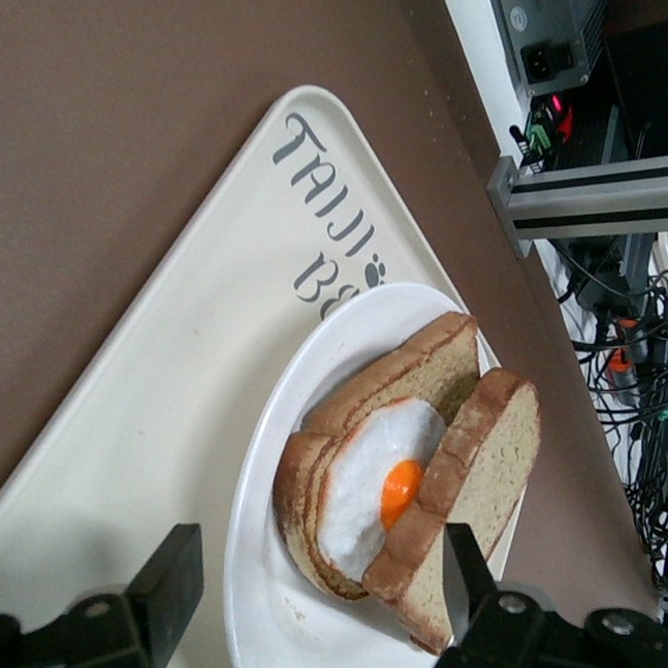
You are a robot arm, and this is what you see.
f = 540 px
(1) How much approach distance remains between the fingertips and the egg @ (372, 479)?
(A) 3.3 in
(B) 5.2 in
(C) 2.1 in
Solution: A
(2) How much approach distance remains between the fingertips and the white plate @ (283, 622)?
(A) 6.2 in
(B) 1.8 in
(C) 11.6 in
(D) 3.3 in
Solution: D
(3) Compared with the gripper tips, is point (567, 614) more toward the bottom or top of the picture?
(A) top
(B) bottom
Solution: B
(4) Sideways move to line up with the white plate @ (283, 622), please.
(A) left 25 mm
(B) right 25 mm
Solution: A
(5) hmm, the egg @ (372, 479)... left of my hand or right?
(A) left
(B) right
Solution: B
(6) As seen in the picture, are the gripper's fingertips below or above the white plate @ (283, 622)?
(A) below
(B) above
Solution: B
